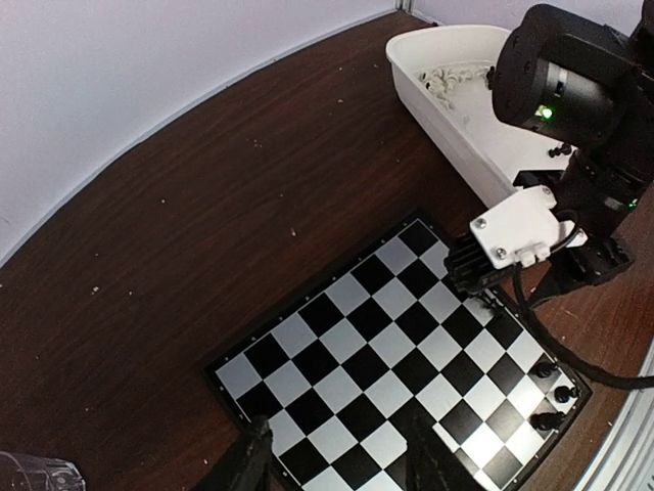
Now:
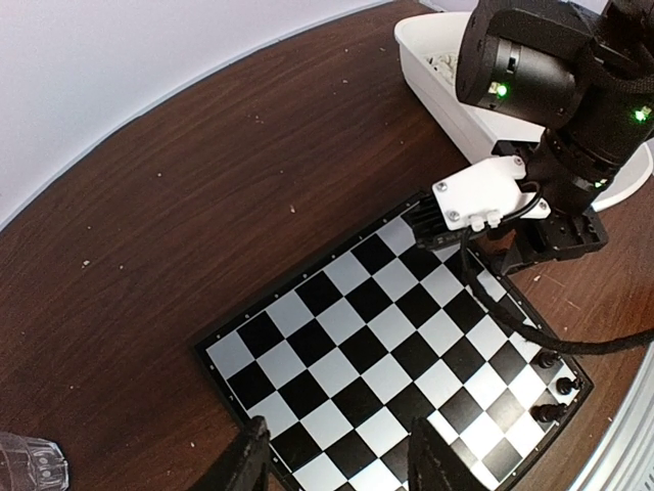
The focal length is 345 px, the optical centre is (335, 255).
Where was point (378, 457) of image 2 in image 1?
[382, 469]
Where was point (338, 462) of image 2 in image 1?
[345, 475]
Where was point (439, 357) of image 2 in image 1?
[439, 372]
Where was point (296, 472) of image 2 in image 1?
[305, 484]
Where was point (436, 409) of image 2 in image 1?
[437, 422]
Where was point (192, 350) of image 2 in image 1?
[202, 372]
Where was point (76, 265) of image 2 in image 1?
[86, 291]
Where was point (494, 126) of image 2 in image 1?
[488, 139]
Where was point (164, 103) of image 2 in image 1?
[164, 129]
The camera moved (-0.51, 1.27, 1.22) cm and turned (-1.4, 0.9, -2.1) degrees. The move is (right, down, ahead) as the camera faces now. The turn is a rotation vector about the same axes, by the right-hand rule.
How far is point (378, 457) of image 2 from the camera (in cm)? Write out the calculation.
Match in image 1: (382, 469)
Lens distortion: too large to triangulate
Depth ~ 24.5 cm
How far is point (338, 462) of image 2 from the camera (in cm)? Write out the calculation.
Match in image 1: (345, 475)
Lens distortion: too large to triangulate
Depth ~ 24.3 cm
